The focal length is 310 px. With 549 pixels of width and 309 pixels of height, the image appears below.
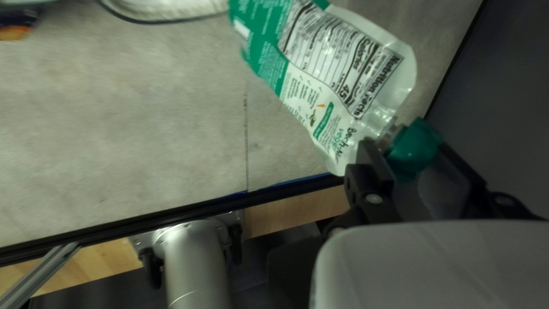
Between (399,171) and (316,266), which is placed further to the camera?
(399,171)

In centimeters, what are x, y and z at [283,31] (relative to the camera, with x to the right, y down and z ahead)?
(0.5, -6.8, 17.2)

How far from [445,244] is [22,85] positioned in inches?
14.14

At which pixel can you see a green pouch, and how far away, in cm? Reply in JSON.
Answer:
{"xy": [326, 65], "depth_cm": 15.0}

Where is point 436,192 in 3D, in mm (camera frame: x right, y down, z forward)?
(76, 18, 143)

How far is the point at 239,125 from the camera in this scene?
402 millimetres

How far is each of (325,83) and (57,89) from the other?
0.920 feet

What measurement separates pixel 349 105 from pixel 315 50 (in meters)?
0.03

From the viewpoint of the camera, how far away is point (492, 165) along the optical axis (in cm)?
44.1

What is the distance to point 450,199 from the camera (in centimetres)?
13.2

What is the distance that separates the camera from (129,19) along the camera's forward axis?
23.7cm

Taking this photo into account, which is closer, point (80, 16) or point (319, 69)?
point (319, 69)

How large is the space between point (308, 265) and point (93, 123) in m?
0.33

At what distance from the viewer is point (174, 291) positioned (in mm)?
448

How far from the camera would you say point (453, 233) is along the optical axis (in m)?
0.08

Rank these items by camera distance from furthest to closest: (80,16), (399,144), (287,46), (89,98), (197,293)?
(197,293) → (89,98) → (80,16) → (287,46) → (399,144)

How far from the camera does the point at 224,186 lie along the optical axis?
479mm

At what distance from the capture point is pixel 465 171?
0.410ft
